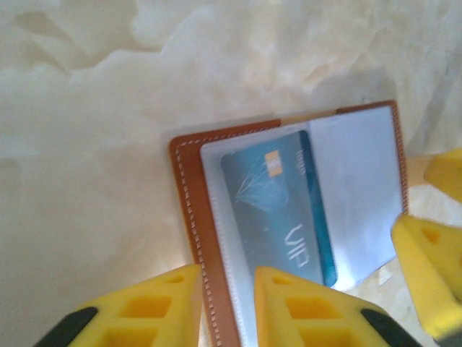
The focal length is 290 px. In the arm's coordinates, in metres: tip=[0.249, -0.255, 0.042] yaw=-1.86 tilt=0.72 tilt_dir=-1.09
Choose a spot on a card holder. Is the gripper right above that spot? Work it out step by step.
Card holder: at (186, 203)
Going straight down, the gripper lands at: (195, 261)
Offset right in the picture ≈ -0.004 m
Offset up in the picture ≈ 0.023 m
Picture right, in the arm's axes = (cos(yaw), sin(yaw)) = (cos(-1.86), sin(-1.86)) = (-0.285, -0.958)
Picture up, in the arm's axes = (-sin(yaw), cos(yaw)) = (0.958, -0.285)
Move = offset right × picture right + offset up × picture up = -0.004 × (-0.285, -0.958) + 0.023 × (0.958, -0.285) = (0.023, -0.003) m
Target = tip + move = (0.249, -0.255) + (0.023, -0.003) = (0.272, -0.258) m
Distance to move = √(0.023² + (-0.003)²) = 0.023 m
Lined up (within 0.02 m)? 0.023 ≥ 0.02, so no
